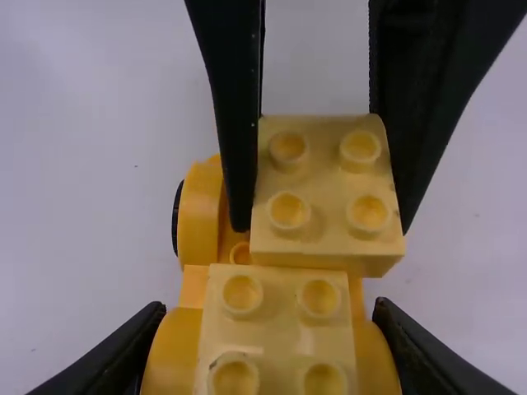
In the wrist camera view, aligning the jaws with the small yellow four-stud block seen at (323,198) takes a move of 1 centimetre right and 4 centimetres up.
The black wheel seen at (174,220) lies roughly 4 centimetres from the fingertips.
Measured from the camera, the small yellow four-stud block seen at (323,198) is 7 centimetres away.
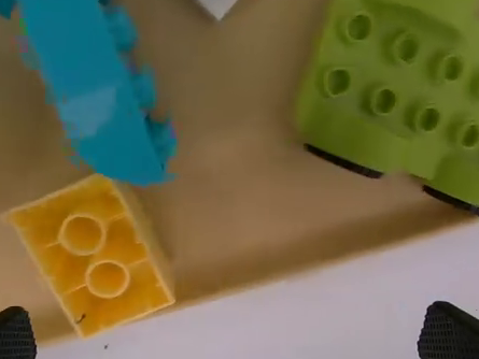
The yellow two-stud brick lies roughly 6 centimetres from the fingertips.
